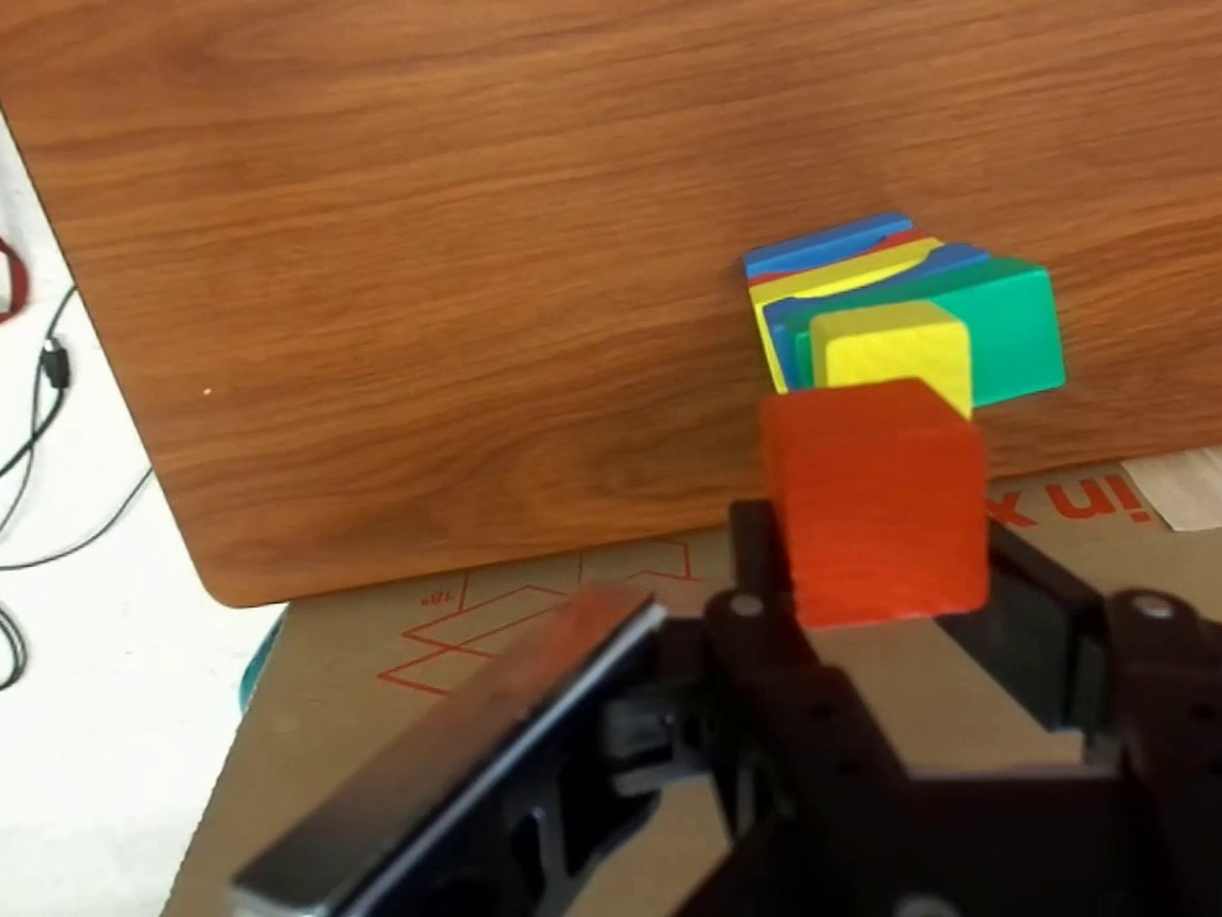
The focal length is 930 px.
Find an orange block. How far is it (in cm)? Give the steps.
Position in the image: (876, 454)
Opposite edges: (777, 513), (985, 490)
Size in pixels = √((985 − 777)² + (513 − 490)²) = 209 px
Real size ≈ 3.2 cm
Depth = focal length × real size / size in pixels = 930 × 3.2 / 209 = 14.2 cm
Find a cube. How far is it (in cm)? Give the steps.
Position in the image: (904, 339)
Opposite edges: (810, 331), (969, 364)
Size in pixels = √((969 − 810)² + (364 − 331)²) = 162 px
Real size ≈ 3.5 cm
Depth = focal length × real size / size in pixels = 930 × 3.5 / 162 = 20.1 cm
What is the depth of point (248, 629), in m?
1.277
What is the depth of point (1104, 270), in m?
0.362
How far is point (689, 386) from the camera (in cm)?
37.8
